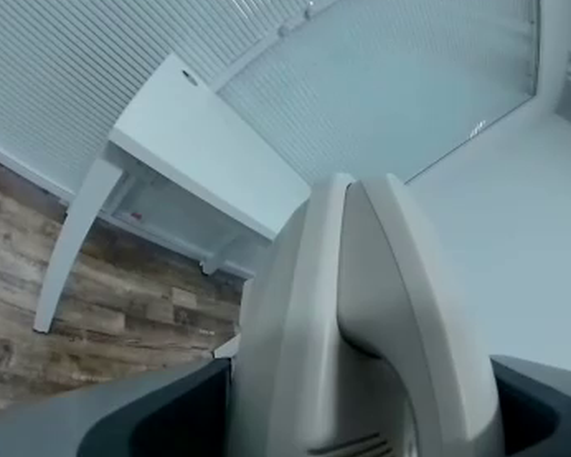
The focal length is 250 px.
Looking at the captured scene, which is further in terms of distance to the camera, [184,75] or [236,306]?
[236,306]

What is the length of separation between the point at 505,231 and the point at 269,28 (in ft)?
4.912

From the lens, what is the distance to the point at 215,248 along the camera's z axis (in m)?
1.440

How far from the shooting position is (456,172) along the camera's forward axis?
1.319m

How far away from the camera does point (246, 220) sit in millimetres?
528

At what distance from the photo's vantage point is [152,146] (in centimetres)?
39.2

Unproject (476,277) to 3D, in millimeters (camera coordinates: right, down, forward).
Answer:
(992, 267, 1043)

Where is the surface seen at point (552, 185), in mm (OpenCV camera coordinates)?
(1583, -296, 949)

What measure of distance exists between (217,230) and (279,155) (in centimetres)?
52.0

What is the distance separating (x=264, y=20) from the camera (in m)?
0.744

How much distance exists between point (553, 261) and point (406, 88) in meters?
1.226

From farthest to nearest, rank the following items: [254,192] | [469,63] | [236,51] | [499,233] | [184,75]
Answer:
[499,233] > [469,63] > [236,51] > [184,75] > [254,192]

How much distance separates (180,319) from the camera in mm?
1123

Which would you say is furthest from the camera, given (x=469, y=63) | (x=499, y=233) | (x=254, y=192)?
(x=499, y=233)

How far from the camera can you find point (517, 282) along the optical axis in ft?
2.977

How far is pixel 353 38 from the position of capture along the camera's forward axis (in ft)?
2.690

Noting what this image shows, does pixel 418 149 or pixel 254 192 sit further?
pixel 418 149

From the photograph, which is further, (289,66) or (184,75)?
(289,66)

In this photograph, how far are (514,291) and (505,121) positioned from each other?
1.128 m

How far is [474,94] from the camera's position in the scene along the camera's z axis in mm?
1036

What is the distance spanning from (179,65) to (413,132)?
3.657 feet

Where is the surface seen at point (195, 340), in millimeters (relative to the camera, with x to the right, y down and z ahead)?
(-427, 498, 1104)

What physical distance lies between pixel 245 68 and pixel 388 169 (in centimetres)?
91.3
